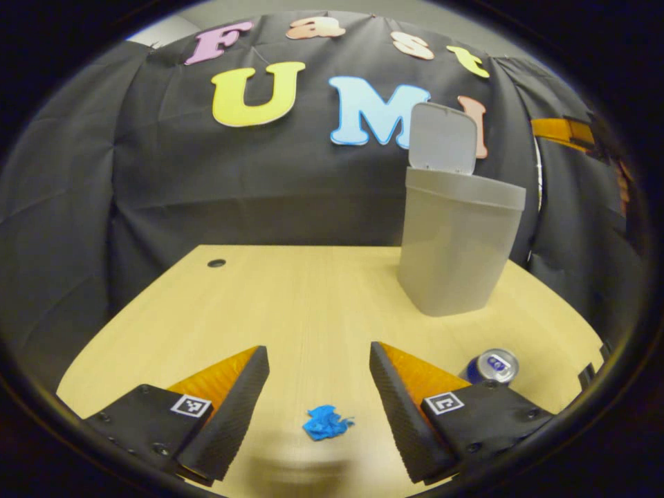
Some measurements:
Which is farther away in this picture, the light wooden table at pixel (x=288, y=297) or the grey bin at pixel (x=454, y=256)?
My answer is the light wooden table.
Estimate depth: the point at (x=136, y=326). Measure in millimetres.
Depth: 284 millimetres.
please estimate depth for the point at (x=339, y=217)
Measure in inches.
30.6 inches.
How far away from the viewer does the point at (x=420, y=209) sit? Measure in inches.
Close to 16.1 inches.
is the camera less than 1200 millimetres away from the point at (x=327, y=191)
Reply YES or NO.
YES.
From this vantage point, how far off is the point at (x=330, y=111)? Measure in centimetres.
61.1 centimetres, roughly.
